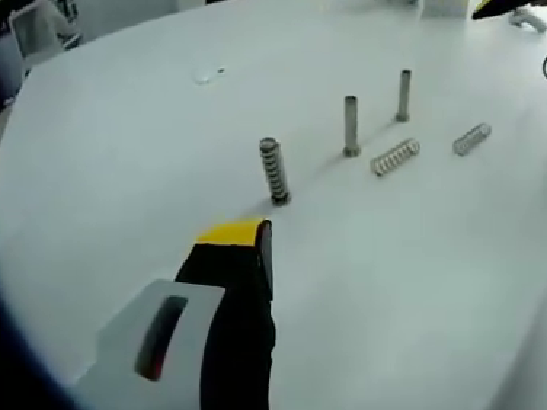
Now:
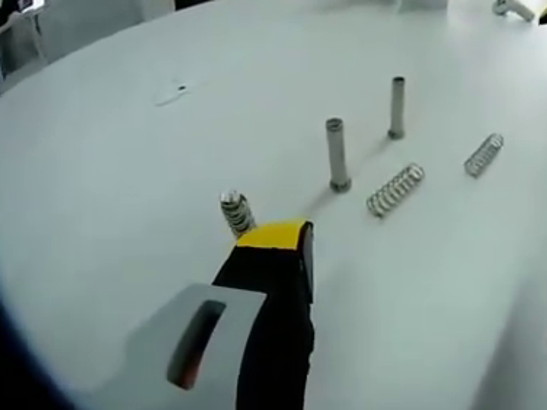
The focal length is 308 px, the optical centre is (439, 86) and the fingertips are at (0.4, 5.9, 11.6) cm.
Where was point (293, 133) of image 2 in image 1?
[316, 110]
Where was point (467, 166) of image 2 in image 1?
[456, 146]
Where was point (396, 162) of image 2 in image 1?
[398, 137]
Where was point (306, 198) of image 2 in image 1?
[322, 158]
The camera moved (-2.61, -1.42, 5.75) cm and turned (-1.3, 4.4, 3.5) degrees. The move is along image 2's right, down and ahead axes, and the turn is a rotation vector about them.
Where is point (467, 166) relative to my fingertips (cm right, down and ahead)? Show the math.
Same point in image 1: (456, 146)
Lens distortion: small
Without the rotation = (456, 146) rotated by (1.3, -4.4, -3.5) degrees = (436, 138)
Shift in x = 436 - 467 = -31 px
Pixels from centre = 436 - 439 = -3 px
Depth = (focal length * move right - pixels from centre * move ahead) / shift = (308 * (-2.61) - (-3) * 5.75) / (-31) = (-803.88 - (-17.25)) / (-31) = -786.63 / (-31) = 25.4 cm
Right of the camera ≈ 2.4 cm
Down from the camera ≈ 6.8 cm
Offset = (right, down, depth) - fingertips = (2.4, 6.8, 25.4) - (0.4, 5.9, 11.6) = (2.0, 0.9, 13.8) cm
Is that point where the fingertips would close? no
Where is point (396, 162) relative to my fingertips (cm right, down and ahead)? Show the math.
Same point in image 1: (398, 137)
Lens distortion: small
Without the rotation = (398, 137) rotated by (1.3, -4.4, -3.5) degrees = (377, 134)
Shift in y = 134 - 162 = -28 px
Pixels from centre = 134 - 86 = 48 px
Depth = (focal length * move down - pixels from centre * move ahead) / shift = (308 * (-1.42) - 48 * 5.75) / (-28) = (-437.36 - 276) / (-28) = -713.36 / (-28) = 25.5 cm
Right of the camera ≈ -3.7 cm
Down from the camera ≈ 6.5 cm
Offset = (right, down, depth) - fingertips = (-3.7, 6.5, 25.5) - (0.4, 5.9, 11.6) = (-4.1, 0.6, 13.9) cm
Is that point where the fingertips would close? no
